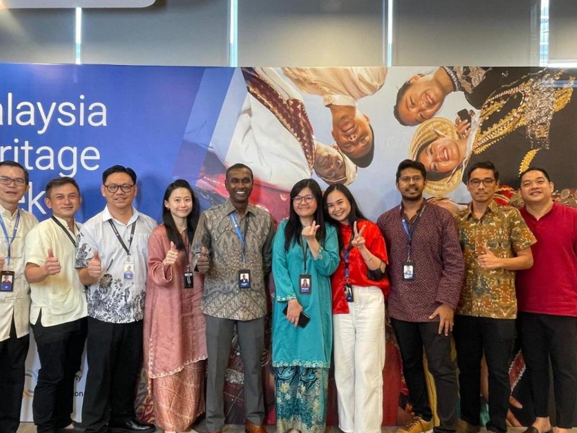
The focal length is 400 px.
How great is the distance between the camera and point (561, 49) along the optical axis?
349cm

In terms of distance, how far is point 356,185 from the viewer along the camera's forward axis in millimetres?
3202

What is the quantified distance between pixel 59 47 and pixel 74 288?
218 centimetres

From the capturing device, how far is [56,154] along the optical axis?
3.19 meters

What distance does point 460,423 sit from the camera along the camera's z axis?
288 cm

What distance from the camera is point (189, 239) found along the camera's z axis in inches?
113

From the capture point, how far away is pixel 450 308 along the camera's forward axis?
2597mm

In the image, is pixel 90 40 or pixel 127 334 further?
pixel 90 40

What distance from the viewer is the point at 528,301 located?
2.78 m

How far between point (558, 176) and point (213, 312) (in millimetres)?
2855

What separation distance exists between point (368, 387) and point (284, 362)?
1.92 ft

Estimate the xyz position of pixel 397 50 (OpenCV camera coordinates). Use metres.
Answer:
(0.94, -1.43, 3.54)

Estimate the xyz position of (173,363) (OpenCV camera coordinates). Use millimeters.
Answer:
(-783, 1004, 2673)

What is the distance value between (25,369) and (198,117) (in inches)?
90.9

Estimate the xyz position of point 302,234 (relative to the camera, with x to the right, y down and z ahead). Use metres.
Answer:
(0.09, 0.12, 2.62)

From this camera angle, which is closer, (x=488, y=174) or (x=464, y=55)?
(x=488, y=174)

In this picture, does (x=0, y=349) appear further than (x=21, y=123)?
No

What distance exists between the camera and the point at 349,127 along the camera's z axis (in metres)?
3.20

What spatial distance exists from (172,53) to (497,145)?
2814 millimetres

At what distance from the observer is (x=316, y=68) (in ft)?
10.6

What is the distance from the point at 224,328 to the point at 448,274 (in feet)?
5.04
